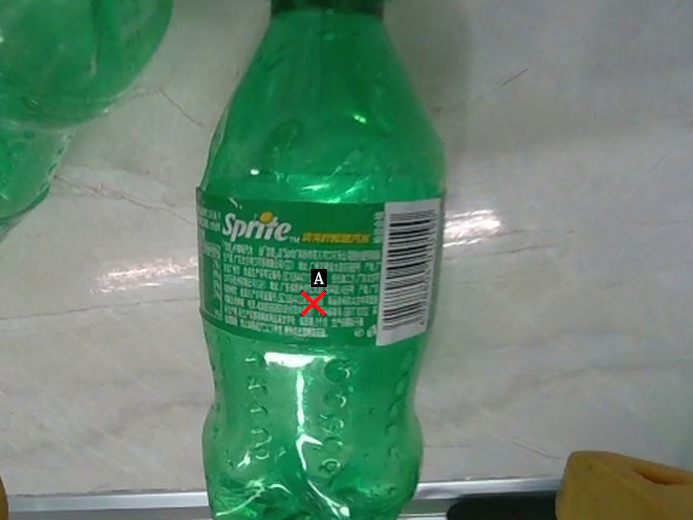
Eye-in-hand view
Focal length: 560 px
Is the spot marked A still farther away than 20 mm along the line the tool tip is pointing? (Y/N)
Y

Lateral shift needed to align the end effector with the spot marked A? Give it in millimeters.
right 7

